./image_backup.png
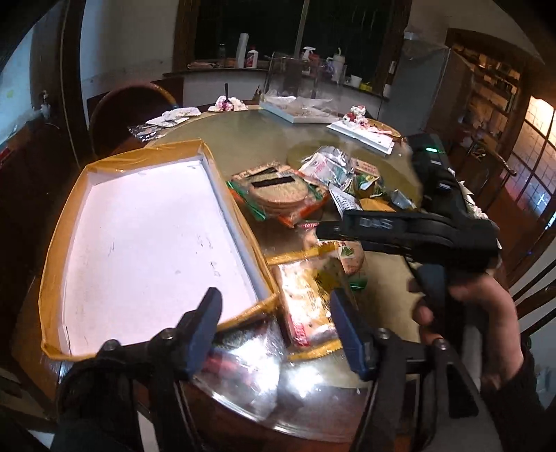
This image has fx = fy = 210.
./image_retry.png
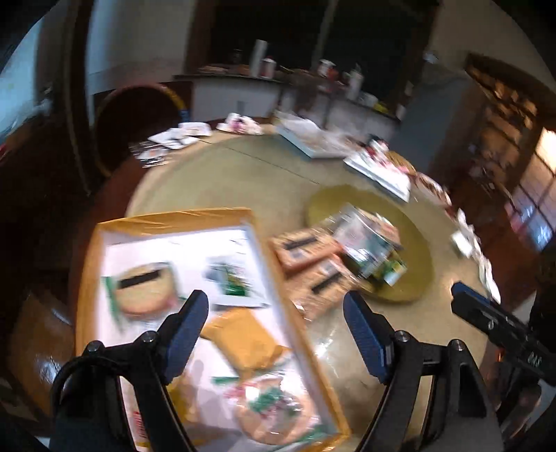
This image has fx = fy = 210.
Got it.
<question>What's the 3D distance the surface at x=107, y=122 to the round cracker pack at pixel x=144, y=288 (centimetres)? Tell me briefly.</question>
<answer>Around 159.7 cm, point to point.</answer>
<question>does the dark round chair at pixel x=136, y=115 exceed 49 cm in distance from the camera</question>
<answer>Yes</answer>
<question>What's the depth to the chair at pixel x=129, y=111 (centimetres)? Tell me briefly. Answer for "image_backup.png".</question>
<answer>That's 108.5 cm.</answer>
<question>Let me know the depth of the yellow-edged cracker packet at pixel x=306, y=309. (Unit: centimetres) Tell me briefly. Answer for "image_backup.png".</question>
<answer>Its depth is about 17.2 cm.</answer>
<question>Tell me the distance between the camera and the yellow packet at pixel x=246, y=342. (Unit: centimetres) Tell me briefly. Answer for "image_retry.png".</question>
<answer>I'd estimate 18.5 cm.</answer>
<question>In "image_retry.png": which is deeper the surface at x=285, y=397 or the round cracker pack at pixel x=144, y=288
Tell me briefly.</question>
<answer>the round cracker pack at pixel x=144, y=288</answer>
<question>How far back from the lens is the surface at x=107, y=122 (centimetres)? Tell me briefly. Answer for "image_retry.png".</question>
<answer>Close to 101.9 cm.</answer>
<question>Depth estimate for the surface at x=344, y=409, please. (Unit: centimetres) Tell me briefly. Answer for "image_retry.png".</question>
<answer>The surface at x=344, y=409 sits about 19.9 cm away.</answer>
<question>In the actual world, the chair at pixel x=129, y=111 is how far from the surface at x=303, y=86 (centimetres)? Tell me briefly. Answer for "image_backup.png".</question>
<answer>Around 130.3 cm.</answer>
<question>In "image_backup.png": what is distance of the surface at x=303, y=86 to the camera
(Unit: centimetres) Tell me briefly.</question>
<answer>About 61.1 cm.</answer>
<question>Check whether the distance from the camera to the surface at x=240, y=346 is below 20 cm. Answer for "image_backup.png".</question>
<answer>Yes</answer>
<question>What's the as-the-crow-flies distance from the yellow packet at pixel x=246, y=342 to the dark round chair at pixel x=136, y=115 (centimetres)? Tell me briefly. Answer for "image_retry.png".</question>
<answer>I'd say 159.7 cm.</answer>
